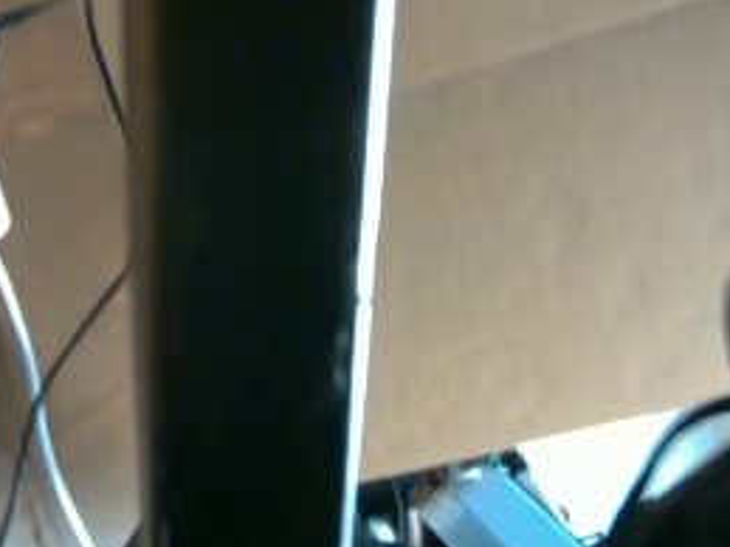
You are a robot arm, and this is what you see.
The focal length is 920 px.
1. Compared with pixel column 52, row 376, is pixel column 159, row 506 farther from the camera? Answer yes or no.
No.
2. Which has the larger distance to the camera, pixel column 725, row 348 or pixel column 108, row 362?
Pixel column 725, row 348.
3. in the picture how much farther away pixel column 29, row 184 is than pixel column 32, row 418
[cm]
10.0 centimeters.
4. Distance of pixel column 587, row 370 from the lens? [cm]
101.7 centimeters.
5. Find the real distance, not the image one, between pixel column 725, row 348 and pixel column 32, row 418. [cm]
70.8 centimeters.
